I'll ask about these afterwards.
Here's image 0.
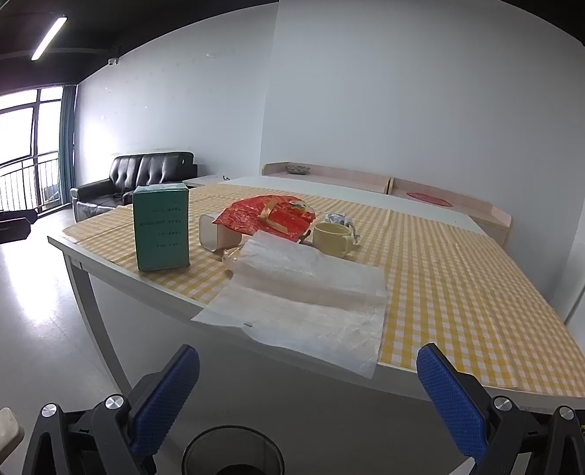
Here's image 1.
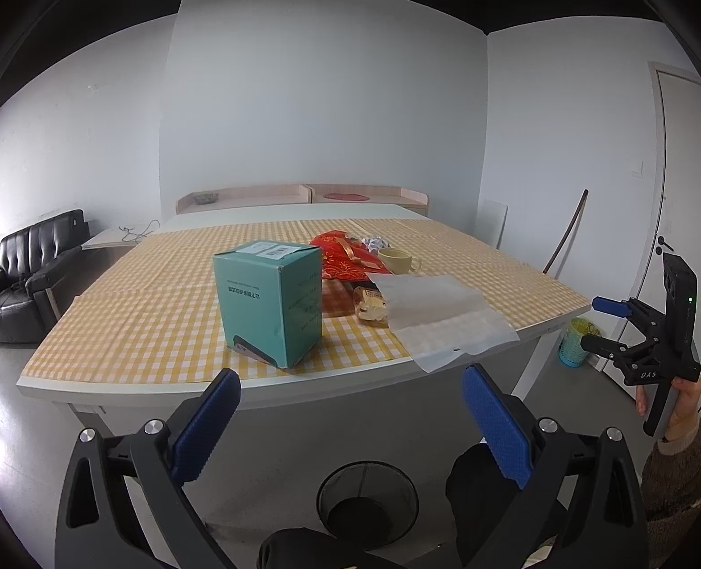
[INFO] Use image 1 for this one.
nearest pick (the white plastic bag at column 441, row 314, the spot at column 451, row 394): The white plastic bag at column 441, row 314
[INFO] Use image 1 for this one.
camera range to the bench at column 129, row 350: 28.0 cm
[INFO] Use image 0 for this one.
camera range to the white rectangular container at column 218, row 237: 45.0 cm
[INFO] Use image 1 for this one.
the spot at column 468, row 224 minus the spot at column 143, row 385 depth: 238.6 cm
